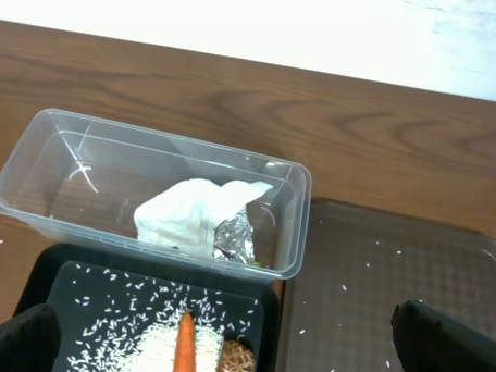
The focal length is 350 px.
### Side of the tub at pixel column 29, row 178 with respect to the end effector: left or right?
left

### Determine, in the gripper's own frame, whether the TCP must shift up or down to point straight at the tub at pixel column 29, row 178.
down

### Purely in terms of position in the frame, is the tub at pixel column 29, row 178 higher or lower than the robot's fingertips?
higher

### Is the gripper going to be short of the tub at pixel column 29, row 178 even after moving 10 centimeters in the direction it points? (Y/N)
Y

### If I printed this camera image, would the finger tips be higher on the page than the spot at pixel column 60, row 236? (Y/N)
N

